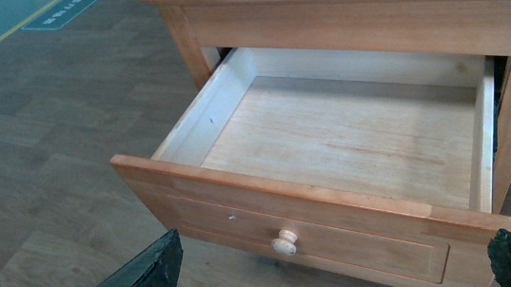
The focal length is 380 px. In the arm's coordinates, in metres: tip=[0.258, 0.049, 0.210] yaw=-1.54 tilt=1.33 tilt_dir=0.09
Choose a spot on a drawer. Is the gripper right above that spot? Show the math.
Drawer: pixel (317, 207)
Going straight down, the gripper lands: below the image
Gap right in the image ≈ -0.028 m
Gap up in the image ≈ 0.140 m
Image right, in the arm's axes = (cos(yaw), sin(yaw)) = (cos(-1.54), sin(-1.54)) = (0.031, -1.000)
Image up, in the arm's axes = (-sin(yaw), cos(yaw)) = (1.000, 0.031)
Move = gap right * image right + gap up * image up = -0.028 * (0.031, -1.000) + 0.140 * (1.000, 0.031) = (0.139, 0.032) m
Goal = tip + move = (0.258, 0.049) + (0.139, 0.032) = (0.397, 0.081) m
Length of the move = sqrt(0.139^2 + 0.032^2) = 0.143 m
Lined up (within 0.02 m)? 0.143 >= 0.02, so no
